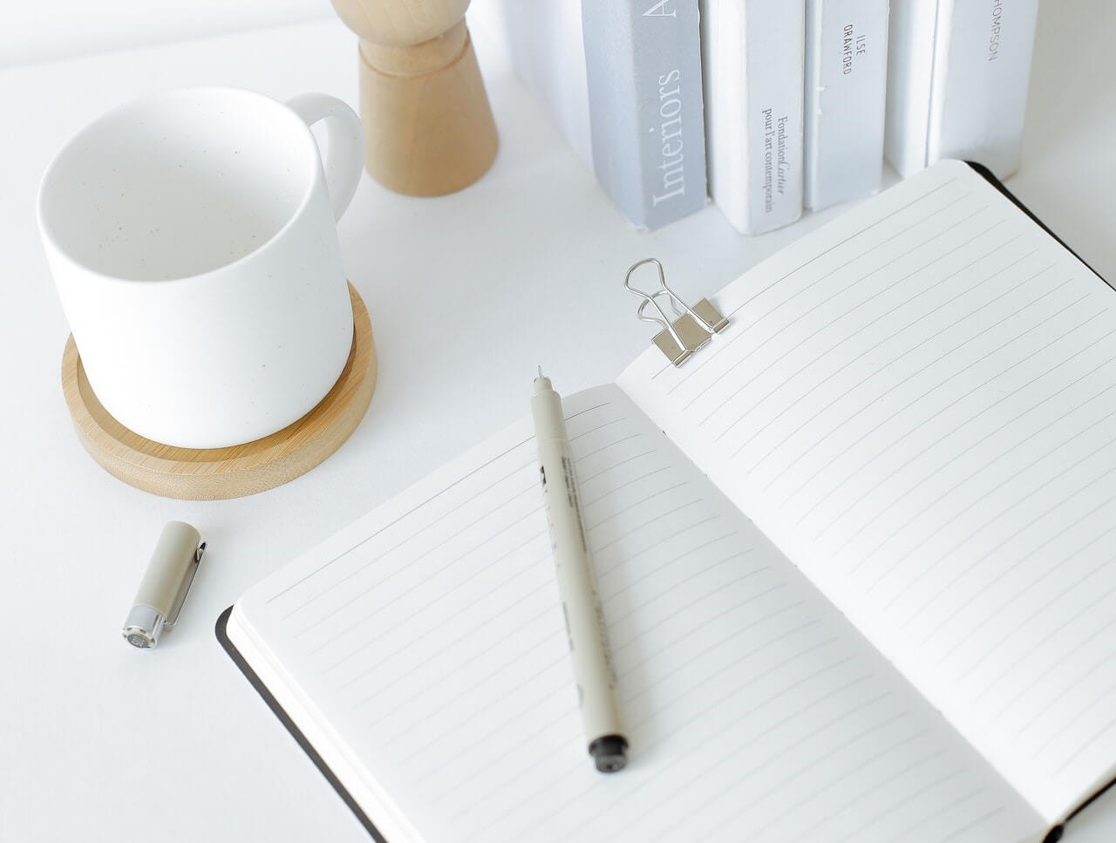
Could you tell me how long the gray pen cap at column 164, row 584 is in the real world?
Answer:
3.8 cm
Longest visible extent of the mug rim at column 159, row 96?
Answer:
8.3 cm
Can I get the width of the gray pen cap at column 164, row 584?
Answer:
1.3 cm
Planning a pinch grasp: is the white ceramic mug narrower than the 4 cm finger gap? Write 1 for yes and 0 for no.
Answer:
0
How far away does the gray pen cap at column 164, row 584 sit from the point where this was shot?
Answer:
57.8 cm
